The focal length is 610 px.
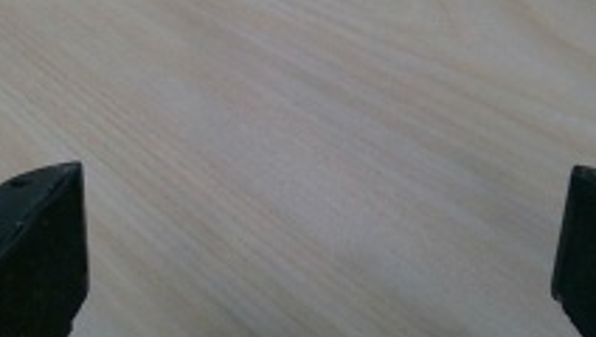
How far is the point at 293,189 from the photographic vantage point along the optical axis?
14.6 cm

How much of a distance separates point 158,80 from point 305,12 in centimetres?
4.5

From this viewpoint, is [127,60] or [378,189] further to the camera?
[127,60]

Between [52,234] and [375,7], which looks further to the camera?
[375,7]

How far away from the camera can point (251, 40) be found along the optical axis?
0.168m

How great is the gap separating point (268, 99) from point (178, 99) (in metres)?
0.024

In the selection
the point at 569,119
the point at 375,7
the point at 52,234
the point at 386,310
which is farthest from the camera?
the point at 375,7

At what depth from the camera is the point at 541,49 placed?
0.163 m

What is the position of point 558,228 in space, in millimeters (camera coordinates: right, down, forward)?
(57, 13, 139)

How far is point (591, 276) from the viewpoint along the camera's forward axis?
0.090 meters

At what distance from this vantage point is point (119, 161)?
151mm

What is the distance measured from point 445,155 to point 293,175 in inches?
1.44

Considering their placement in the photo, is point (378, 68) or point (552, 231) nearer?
point (552, 231)

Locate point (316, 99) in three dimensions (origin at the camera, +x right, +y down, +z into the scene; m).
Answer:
(0.004, -0.018, 0.158)

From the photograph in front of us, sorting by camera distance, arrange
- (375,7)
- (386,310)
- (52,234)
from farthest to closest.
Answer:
(375,7) > (386,310) > (52,234)

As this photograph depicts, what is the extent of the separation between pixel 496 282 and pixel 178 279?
6.9cm

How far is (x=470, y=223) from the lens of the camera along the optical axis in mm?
140

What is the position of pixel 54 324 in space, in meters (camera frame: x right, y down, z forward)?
(-0.033, 0.021, 0.082)

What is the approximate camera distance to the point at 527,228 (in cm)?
13.9

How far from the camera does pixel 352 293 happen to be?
0.436 ft

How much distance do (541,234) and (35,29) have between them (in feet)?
0.478

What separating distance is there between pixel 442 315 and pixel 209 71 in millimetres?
85

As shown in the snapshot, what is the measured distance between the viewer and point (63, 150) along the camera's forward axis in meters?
0.153
